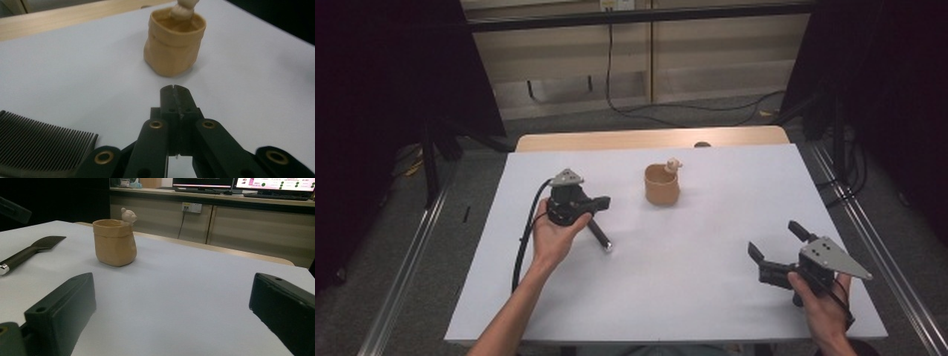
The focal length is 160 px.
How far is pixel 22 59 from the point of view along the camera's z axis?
215mm

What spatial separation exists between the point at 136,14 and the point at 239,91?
255 mm

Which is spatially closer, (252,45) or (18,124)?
(18,124)

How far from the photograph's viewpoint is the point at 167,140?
0.209ft

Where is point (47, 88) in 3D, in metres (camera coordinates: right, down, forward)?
(-0.136, -0.001, 0.196)

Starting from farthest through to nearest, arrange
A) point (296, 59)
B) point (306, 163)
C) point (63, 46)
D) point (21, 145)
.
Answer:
point (296, 59), point (63, 46), point (306, 163), point (21, 145)

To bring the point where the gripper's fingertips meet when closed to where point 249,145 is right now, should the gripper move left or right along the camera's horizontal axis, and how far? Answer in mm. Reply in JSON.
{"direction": "right", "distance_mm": 106}

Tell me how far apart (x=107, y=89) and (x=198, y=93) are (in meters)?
0.13

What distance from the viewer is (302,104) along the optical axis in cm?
27.0

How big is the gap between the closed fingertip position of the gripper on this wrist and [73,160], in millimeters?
109

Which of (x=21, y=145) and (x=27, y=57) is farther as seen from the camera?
(x=27, y=57)

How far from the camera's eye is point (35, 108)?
0.582ft

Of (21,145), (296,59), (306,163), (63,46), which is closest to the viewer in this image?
(21,145)

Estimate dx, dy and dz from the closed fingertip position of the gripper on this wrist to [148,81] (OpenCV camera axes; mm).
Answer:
(-23, -19, 121)

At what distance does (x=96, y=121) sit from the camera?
18.3cm

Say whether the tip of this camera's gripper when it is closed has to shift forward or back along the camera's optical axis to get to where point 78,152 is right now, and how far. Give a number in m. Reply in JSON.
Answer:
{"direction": "forward", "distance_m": 0.038}

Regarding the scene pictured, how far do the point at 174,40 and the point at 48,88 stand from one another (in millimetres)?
164

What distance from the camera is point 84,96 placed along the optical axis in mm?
199

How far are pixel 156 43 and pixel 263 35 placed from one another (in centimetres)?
34.4

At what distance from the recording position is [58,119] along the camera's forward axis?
0.575 ft

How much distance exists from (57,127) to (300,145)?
303mm

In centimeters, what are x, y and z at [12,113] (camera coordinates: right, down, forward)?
(-15.2, 2.6, 16.8)

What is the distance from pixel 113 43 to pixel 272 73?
0.30 metres

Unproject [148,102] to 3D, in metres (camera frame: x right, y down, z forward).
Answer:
(-0.011, 0.018, 0.212)

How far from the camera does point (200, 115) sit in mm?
84

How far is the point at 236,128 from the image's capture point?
21.3 cm
